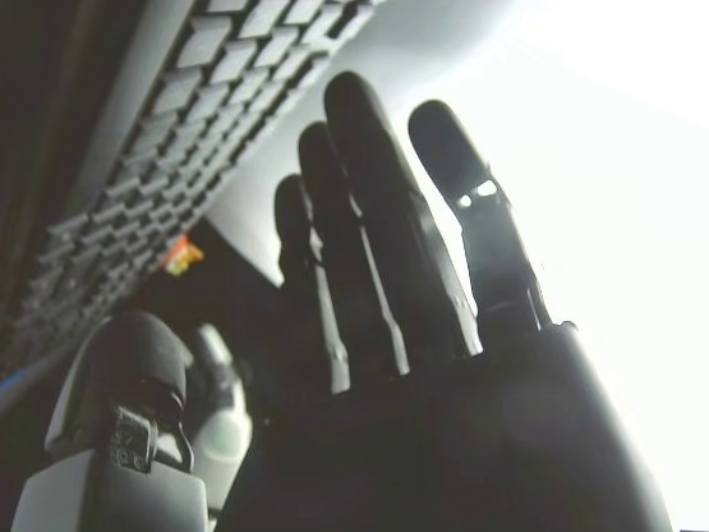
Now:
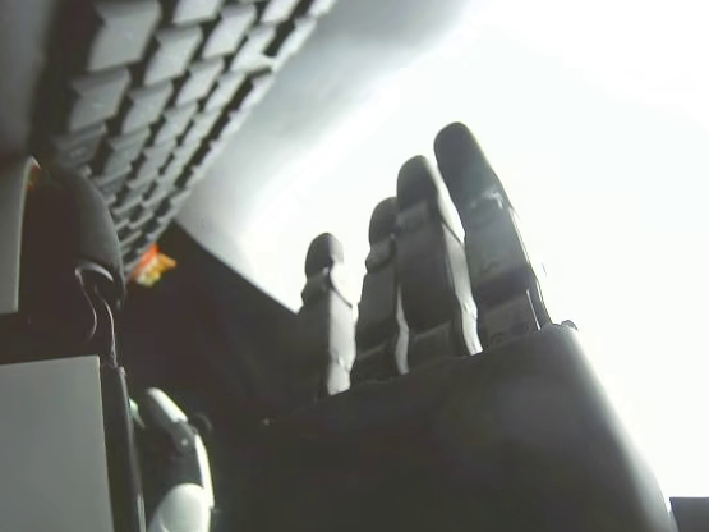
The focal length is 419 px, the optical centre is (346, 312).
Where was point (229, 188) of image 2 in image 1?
[260, 186]
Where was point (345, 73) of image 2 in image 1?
[380, 79]
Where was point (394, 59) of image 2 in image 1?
[426, 68]
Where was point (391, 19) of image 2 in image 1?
[427, 30]
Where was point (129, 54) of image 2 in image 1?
[236, 4]
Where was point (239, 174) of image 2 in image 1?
[271, 173]
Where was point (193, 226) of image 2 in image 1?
[222, 224]
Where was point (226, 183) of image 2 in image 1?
[258, 181]
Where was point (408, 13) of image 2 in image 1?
[443, 25]
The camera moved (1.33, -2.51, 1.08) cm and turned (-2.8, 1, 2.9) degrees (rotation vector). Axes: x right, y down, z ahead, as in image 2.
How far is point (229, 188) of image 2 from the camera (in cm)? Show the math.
In image 1: (260, 186)
Lens distortion: small
With the camera's turn undone = (260, 186) rotated by (2.8, -1, -2.9) degrees = (244, 168)
Shift in y = 168 - 188 = -20 px
Pixels from centre = 168 - 312 = -144 px
Depth = (focal length * move down - pixels from centre * move ahead) / shift = (419 * (-2.51) - (-144) * 1.08) / (-20) = (-1051.69 - (-155.52)) / (-20) = -896.17 / (-20) = 44.8 cm
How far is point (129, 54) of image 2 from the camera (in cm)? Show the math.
In image 1: (236, 4)
Lens distortion: small
With the camera's turn undone = (236, 4) rotated by (2.8, -1, -2.9) degrees = (207, -24)
Shift in x = 207 - 129 = 78 px
Pixels from centre = 207 - 346 = -139 px
Depth = (focal length * move right - pixels from centre * move ahead) / shift = (419 * 1.33 - (-139) * 1.08) / 78 = (557.27 - (-150.12)) / 78 = 707.39 / 78 = 9.1 cm
